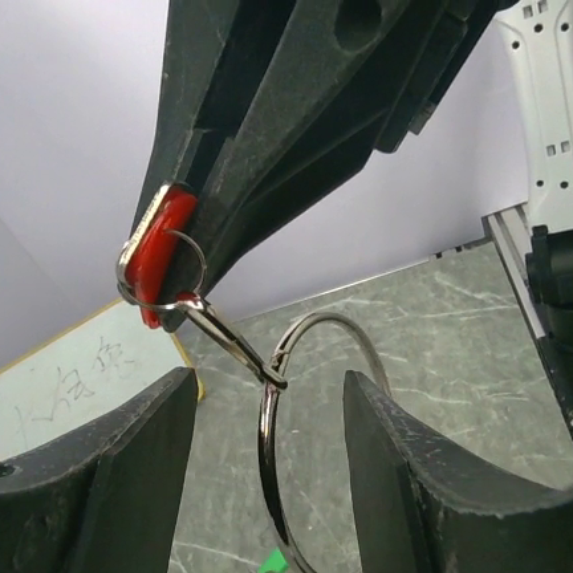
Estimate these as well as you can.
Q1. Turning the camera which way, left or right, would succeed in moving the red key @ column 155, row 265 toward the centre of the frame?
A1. Left

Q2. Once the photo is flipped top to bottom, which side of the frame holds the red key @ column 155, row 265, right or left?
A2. Left

